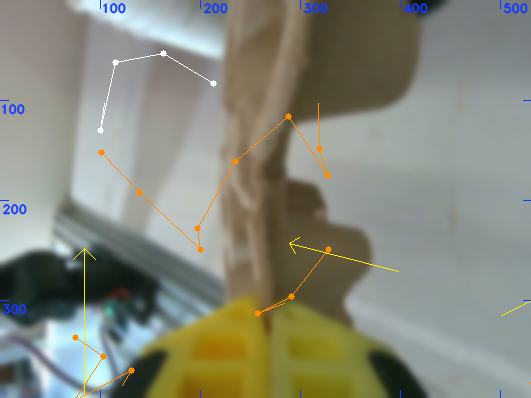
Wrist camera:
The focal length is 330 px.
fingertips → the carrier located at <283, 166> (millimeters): 43
